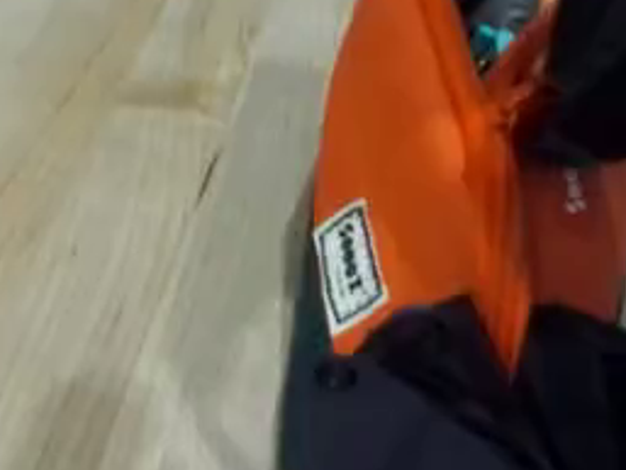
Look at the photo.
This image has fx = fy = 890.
### 0.3 metres — is the surface at column 427, row 205 closer than that to the camera? Answer yes or no.
yes

### In this picture, how far from the camera is the surface at column 510, row 76 in m? Roughly is fine.
approximately 0.22 metres

### How long would a straight line from the surface at column 159, row 412 to the surface at column 427, row 205 be in m? Roughly is fine.
approximately 0.10 metres

